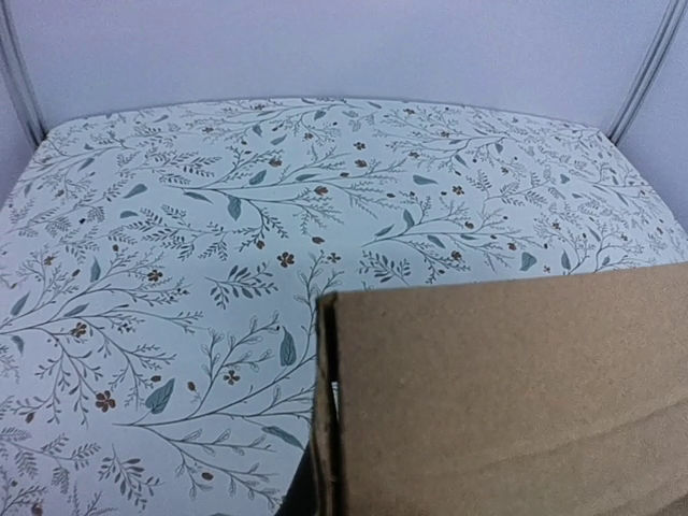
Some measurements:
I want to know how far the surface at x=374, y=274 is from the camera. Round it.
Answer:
around 34 cm
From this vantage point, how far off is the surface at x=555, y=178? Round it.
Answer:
around 49 cm
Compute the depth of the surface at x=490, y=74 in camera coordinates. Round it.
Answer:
around 56 cm
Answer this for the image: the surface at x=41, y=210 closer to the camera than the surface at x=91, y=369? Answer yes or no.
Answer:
no
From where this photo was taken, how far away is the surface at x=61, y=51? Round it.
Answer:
around 39 cm
